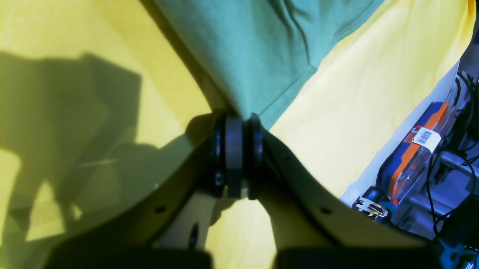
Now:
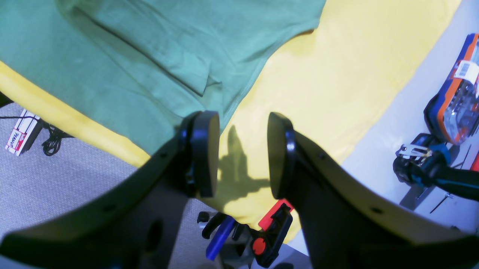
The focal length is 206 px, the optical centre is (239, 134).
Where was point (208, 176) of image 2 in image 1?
on the gripper
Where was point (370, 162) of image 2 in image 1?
hidden
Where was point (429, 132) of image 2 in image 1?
[376, 184]
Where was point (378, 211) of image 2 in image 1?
on the gripper
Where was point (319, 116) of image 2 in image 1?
[320, 176]
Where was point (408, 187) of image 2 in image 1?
hidden
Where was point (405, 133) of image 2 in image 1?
[363, 187]
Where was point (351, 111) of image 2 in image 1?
[344, 170]
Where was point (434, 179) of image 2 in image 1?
hidden
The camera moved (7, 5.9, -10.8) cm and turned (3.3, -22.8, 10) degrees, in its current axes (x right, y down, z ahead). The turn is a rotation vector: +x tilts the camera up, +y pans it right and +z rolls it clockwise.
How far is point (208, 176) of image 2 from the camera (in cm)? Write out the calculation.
Match in image 1: it moves with the camera, so can't triangulate
Depth by eye ≈ 9.4 cm
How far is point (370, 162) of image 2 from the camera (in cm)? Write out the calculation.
Match in image 1: hidden, so can't triangulate
Depth by eye ≈ 33.4 cm
